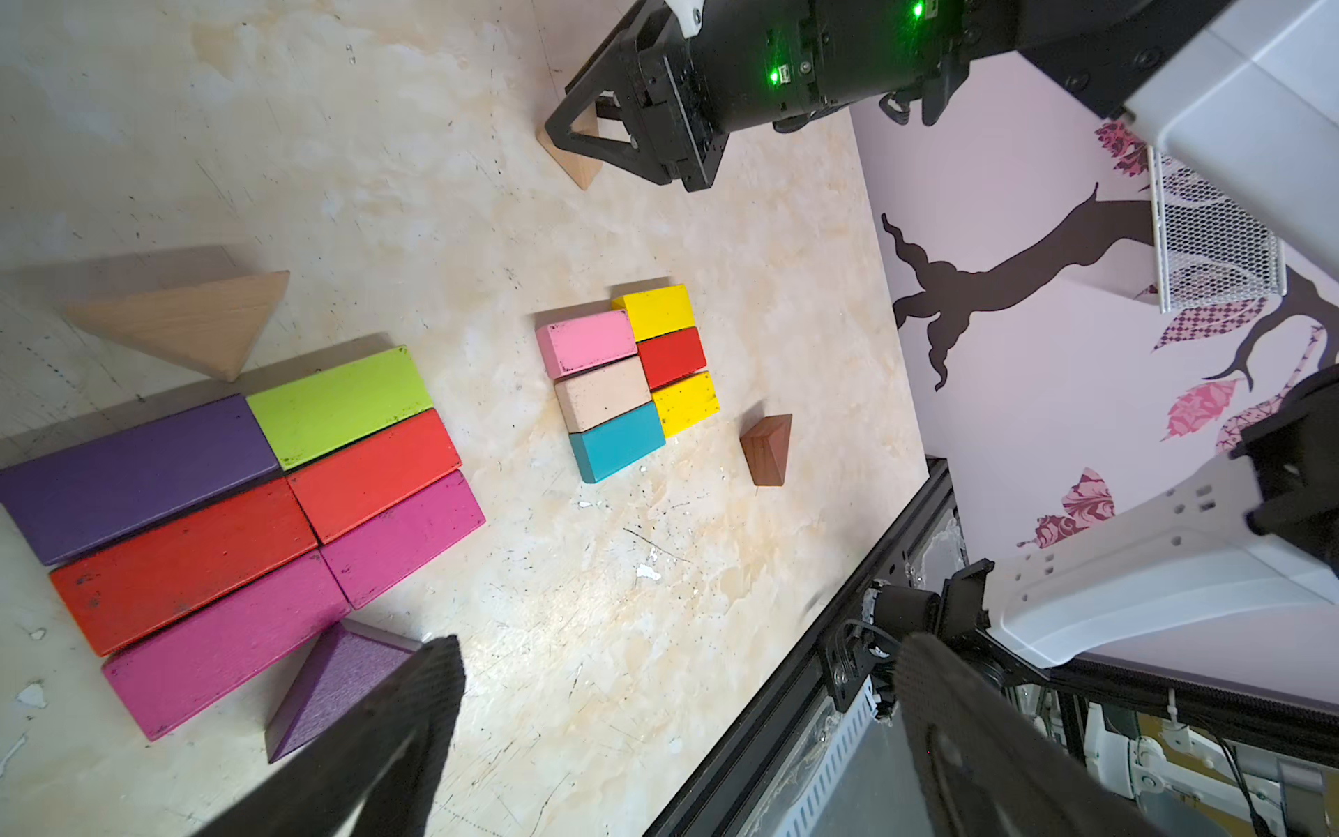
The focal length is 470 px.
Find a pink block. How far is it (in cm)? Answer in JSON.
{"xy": [174, 672], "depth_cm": 15.5}
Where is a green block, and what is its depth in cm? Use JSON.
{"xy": [332, 408], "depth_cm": 19.2}
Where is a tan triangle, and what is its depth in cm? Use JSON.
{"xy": [197, 326], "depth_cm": 15.7}
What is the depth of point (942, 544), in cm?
66.4
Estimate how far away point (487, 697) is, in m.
0.236
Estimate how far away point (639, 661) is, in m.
0.300
